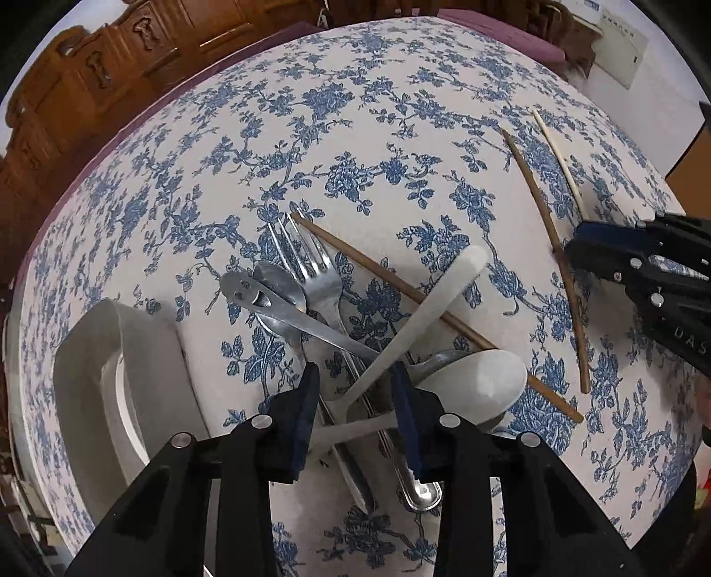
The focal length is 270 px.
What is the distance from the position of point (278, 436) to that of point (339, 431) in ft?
0.18

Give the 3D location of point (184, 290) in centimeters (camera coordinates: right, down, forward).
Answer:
(-12.0, -0.8, 16.5)

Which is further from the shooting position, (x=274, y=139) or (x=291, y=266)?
(x=274, y=139)

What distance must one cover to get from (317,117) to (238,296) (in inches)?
6.89

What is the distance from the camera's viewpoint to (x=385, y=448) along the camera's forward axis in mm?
123

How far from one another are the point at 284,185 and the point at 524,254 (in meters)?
0.17

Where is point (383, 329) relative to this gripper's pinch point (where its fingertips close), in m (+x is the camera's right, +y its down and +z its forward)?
(0.015, -0.020, 0.011)

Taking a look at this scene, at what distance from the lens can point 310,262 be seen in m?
0.16

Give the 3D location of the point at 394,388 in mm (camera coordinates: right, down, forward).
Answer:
(16, 34, 104)

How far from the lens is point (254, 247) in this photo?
0.17m

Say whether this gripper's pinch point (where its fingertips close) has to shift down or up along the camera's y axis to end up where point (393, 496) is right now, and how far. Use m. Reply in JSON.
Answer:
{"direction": "down", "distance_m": 0.066}

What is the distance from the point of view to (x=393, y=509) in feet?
0.37

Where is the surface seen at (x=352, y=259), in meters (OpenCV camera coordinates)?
(-0.001, -0.024, 0.155)

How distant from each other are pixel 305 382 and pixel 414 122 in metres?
0.21

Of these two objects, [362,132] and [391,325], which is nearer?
[391,325]

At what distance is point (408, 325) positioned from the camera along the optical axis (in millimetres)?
126

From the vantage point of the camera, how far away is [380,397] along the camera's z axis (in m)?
0.13

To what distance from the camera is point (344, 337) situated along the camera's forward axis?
0.14 meters

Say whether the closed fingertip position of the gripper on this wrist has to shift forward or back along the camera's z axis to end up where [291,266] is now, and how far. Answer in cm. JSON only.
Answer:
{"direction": "forward", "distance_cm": 2.8}

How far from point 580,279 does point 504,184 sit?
85 millimetres

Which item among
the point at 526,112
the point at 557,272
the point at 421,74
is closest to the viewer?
the point at 557,272

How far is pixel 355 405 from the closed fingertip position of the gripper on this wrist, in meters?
0.02

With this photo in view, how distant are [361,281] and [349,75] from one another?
0.25 meters

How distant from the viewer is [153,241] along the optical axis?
7.32 inches

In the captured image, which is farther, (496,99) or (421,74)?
(421,74)

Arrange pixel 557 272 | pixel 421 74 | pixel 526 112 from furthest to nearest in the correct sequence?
pixel 421 74, pixel 526 112, pixel 557 272

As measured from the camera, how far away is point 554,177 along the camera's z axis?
15.8 cm
